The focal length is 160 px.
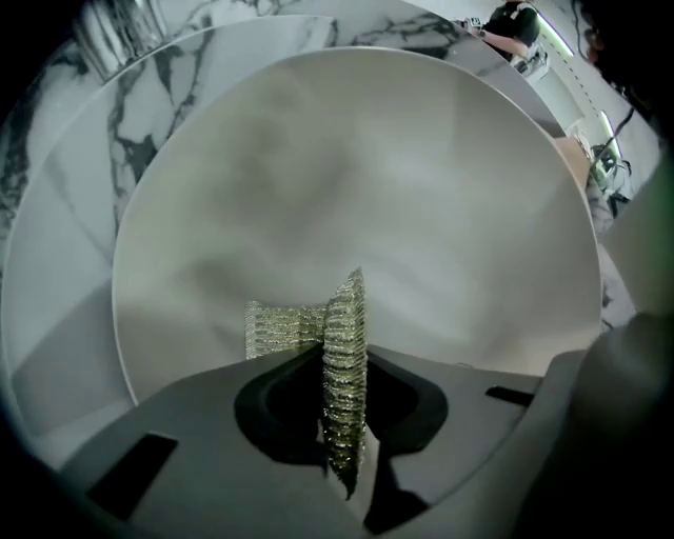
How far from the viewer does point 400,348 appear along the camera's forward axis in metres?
0.119

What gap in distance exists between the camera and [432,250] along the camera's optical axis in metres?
0.117

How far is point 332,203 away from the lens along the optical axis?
0.115m

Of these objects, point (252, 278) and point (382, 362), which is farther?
point (252, 278)

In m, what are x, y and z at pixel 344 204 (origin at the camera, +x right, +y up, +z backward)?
(0.007, 0.047, -0.115)

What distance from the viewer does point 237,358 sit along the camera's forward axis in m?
0.116

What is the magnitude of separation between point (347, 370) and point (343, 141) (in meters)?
0.162

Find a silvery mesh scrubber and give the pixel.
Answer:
[342,388]

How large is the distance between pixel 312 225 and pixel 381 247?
5.5 centimetres

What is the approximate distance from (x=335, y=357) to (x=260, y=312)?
71 mm

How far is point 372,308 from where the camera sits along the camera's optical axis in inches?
4.69

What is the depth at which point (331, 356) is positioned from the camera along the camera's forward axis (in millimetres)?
83

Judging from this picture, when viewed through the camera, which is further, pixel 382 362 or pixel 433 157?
pixel 433 157

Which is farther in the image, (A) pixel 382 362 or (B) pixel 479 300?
(B) pixel 479 300

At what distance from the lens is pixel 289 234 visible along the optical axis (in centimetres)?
11.5

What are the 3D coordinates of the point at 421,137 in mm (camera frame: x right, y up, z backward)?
(77, 116, -109)

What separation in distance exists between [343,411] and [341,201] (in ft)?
0.445

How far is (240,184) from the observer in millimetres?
112
